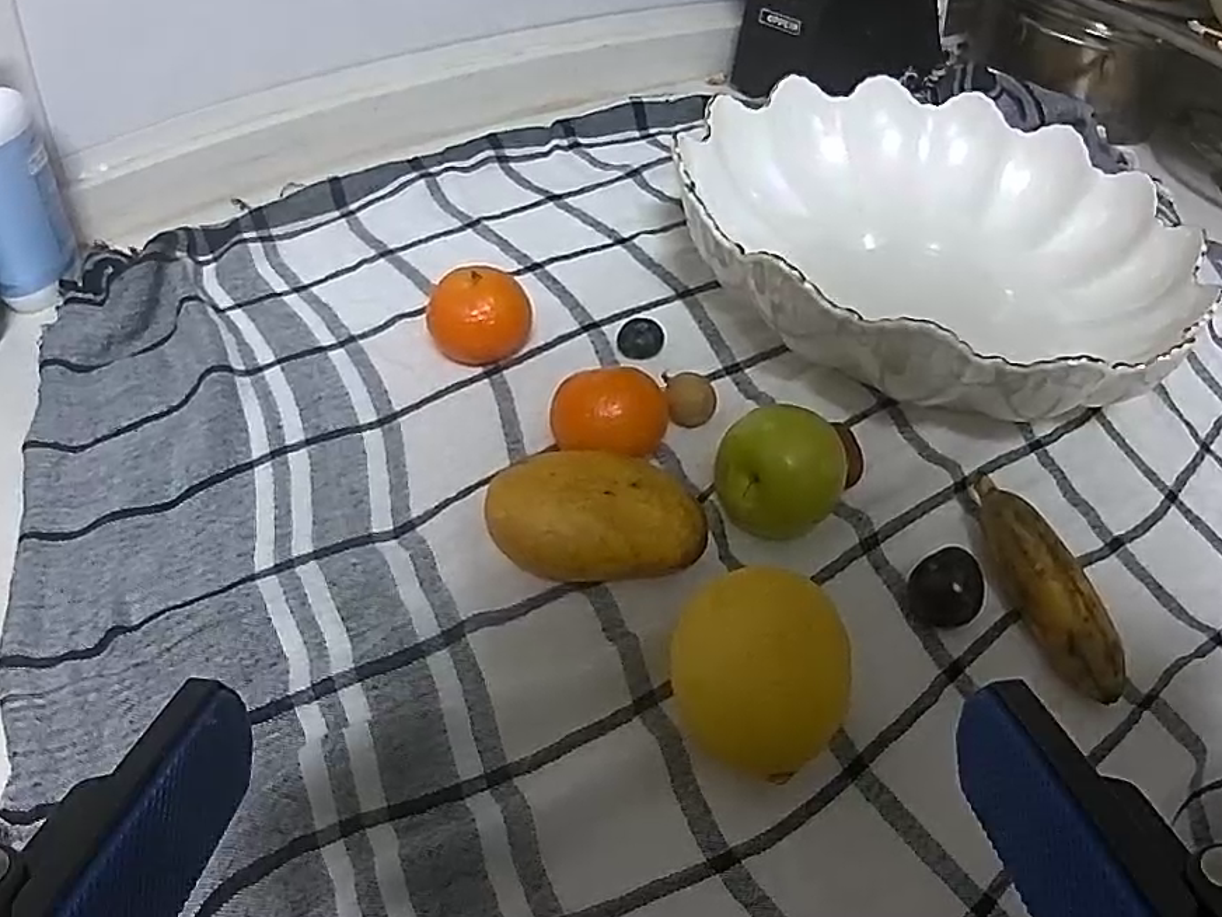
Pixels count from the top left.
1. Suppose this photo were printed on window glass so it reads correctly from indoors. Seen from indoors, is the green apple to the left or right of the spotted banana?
left
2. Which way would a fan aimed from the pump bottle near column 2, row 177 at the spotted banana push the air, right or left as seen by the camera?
right
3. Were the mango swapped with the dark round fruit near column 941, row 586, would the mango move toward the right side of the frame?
yes
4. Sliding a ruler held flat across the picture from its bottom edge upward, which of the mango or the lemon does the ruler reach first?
the lemon
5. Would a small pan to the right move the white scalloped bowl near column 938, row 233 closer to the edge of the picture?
no
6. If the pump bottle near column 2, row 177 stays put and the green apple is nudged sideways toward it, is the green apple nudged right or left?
left
